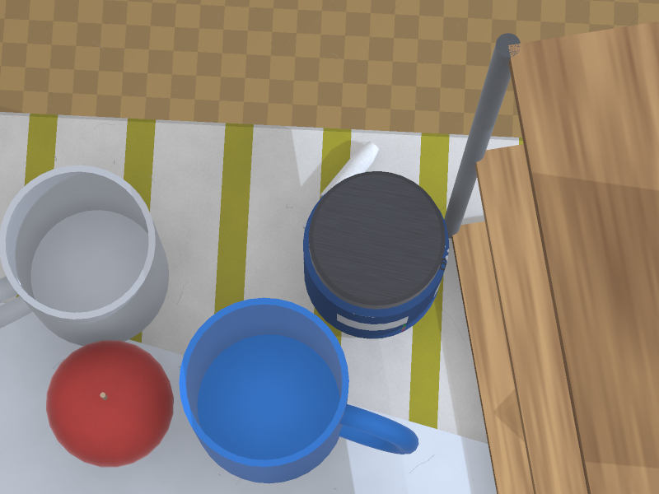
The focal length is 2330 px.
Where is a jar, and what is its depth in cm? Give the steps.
Position in the image: (374, 254)
Endpoints: (303, 255), (447, 255)
Size in pixels = 447 - 303 = 144 px
Real size ≈ 6.6 cm
Depth = focal length × real size / size in pixels = 2330 × 6.6 / 144 = 106.8 cm
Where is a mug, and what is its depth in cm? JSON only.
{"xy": [275, 393], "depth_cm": 113.2}
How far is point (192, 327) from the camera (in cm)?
114.3
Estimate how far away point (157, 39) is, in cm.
213.2
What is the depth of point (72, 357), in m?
1.096
